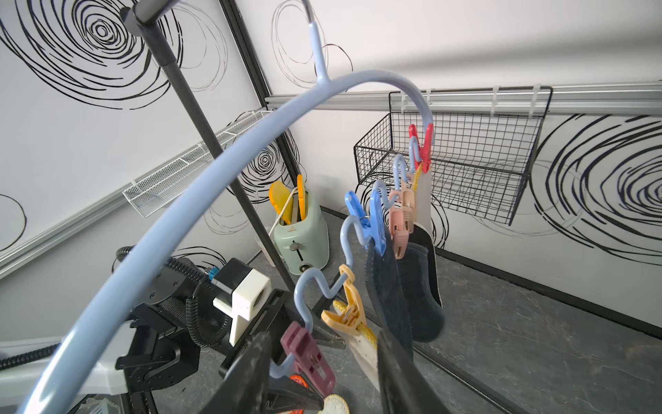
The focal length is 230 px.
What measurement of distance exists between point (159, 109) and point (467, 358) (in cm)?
89.7

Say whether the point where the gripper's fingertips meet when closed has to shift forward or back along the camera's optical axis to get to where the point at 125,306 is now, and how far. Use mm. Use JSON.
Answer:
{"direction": "back", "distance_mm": 30}

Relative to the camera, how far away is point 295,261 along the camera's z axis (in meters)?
0.675

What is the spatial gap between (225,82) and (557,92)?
76.4cm

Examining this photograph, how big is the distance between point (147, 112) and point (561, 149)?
889 millimetres

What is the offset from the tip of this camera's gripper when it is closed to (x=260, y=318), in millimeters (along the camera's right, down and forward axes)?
(-73, 67, 164)

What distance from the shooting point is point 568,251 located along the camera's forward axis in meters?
0.484

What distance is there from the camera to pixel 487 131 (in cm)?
42.8

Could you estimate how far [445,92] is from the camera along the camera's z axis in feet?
1.398

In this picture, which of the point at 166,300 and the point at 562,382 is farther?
the point at 562,382

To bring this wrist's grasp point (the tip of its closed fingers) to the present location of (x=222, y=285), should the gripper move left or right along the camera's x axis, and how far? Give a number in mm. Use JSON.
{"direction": "left", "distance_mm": 90}

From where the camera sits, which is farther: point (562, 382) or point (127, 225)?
point (127, 225)

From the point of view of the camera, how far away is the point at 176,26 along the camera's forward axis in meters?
0.589

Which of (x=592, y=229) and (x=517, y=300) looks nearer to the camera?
(x=592, y=229)

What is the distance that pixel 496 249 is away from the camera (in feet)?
1.913

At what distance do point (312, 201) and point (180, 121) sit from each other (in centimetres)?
42.4

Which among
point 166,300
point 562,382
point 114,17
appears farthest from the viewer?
point 114,17

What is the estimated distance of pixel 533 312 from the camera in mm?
490

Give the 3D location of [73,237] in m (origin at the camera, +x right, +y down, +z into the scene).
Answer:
(-0.583, 0.067, 0.537)

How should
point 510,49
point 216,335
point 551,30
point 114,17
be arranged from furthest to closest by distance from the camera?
point 114,17 → point 510,49 → point 551,30 → point 216,335

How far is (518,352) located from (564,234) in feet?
0.791

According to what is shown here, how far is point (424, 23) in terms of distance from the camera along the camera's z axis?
407 millimetres

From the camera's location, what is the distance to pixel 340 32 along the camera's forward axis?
514 mm

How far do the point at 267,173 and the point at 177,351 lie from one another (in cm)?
67.1

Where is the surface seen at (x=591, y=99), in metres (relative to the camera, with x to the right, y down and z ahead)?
(0.375, -0.140, 0.324)

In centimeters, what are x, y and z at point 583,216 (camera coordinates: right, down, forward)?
(49.4, 1.8, 44.0)

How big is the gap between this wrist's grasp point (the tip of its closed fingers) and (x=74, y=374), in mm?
74
